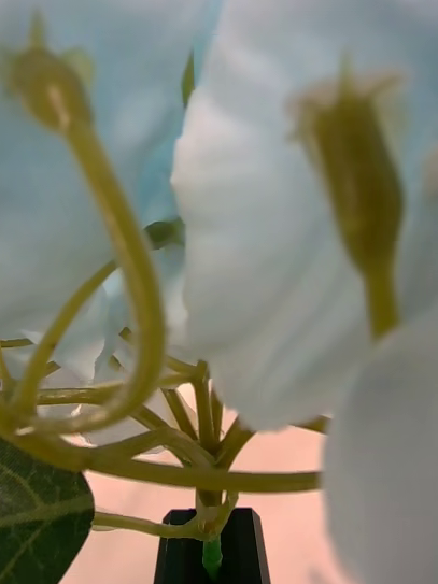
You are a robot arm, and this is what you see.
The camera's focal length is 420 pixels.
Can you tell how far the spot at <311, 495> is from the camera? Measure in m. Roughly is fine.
Approximately 0.35 m
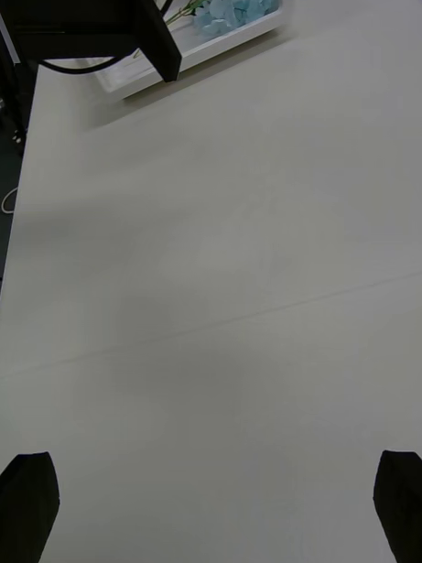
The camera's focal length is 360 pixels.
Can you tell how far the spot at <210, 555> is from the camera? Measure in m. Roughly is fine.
Approximately 0.30 m
